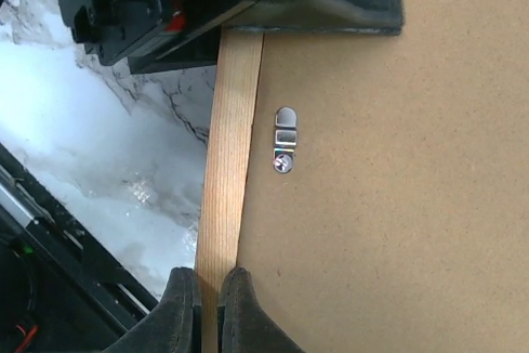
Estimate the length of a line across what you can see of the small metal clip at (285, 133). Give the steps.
Actual size ~ 2.1 cm
Opposite edges: (285, 107), (285, 172)
Size in pixels = 172 - 107 = 65 px
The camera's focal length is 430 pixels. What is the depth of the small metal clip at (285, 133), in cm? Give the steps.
Depth = focal length * actual size / size in pixels = 430 * 2.1 / 65 = 13.9 cm
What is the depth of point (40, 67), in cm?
26.0
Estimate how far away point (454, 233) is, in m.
0.144
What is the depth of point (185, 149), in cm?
24.7
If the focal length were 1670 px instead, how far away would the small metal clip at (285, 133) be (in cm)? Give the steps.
Depth = focal length * actual size / size in pixels = 1670 * 2.1 / 65 = 54.0 cm
